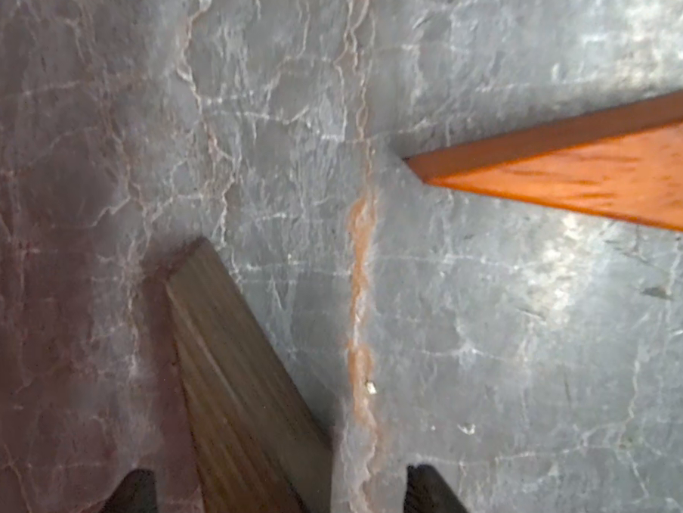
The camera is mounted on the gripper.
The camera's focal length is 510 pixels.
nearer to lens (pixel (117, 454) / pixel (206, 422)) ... pixel (206, 422)
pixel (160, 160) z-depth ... 4.5 inches
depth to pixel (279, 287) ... 4.8 inches
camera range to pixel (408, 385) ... 5.1 inches
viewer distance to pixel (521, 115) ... 4.4 inches
